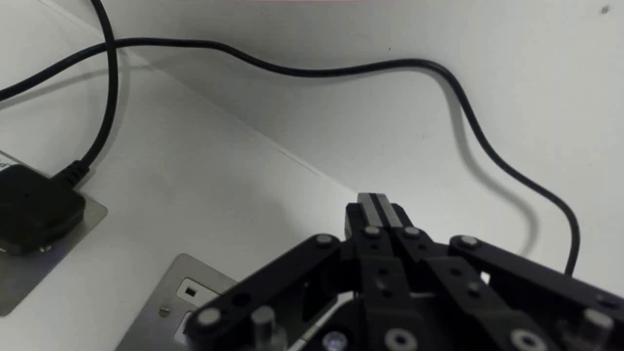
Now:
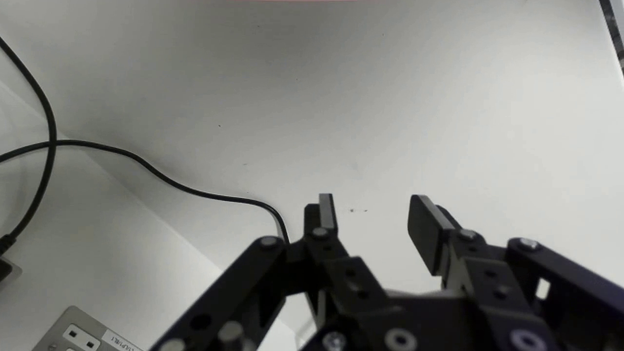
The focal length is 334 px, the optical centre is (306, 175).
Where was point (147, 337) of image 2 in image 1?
hidden
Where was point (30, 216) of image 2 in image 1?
[102, 137]
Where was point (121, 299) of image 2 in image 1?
[247, 243]
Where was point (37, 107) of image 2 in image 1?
[94, 21]
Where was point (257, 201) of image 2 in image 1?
[410, 59]
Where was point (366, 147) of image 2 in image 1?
out of view
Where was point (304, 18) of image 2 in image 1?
out of view
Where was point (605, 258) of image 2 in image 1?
out of view
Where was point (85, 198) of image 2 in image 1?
[173, 121]
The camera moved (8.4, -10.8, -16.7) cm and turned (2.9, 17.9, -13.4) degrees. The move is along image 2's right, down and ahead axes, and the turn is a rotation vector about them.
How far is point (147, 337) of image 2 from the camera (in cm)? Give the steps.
In image 1: hidden, so can't triangulate
Depth by eye ≈ 42.1 cm
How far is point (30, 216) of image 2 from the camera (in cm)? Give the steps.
In image 1: (102, 137)
Lens distortion: small
Without the rotation = (102, 137) rotated by (-2.9, -17.9, 13.4) degrees = (-59, 71)
Disparity in y = 71 - 216 = -145 px
Pixels from centre = 71 - 175 = -104 px
Depth = (focal length * move down - pixels from centre * move ahead) / disparity = (334 * (-10.8) - (-104) * (-16.7)) / (-145) = (-3607.2 - 1736.8) / (-145) = -5344 / (-145) = 36.9 cm
